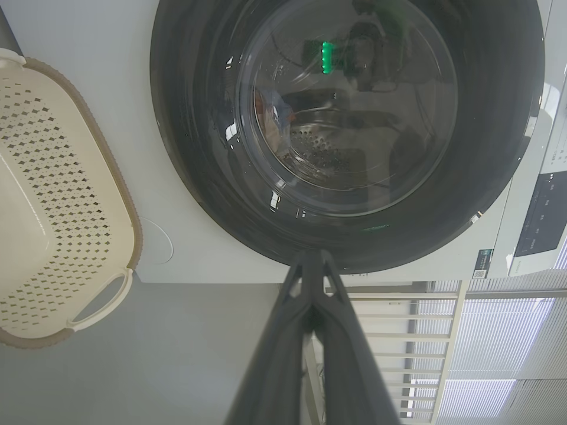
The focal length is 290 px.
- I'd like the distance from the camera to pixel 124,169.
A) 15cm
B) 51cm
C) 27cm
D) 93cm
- B) 51cm
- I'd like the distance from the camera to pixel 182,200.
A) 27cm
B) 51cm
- B) 51cm
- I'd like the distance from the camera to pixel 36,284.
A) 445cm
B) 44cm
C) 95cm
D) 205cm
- B) 44cm
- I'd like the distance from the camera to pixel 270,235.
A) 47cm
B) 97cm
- A) 47cm
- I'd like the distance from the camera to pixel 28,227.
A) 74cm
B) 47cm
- B) 47cm
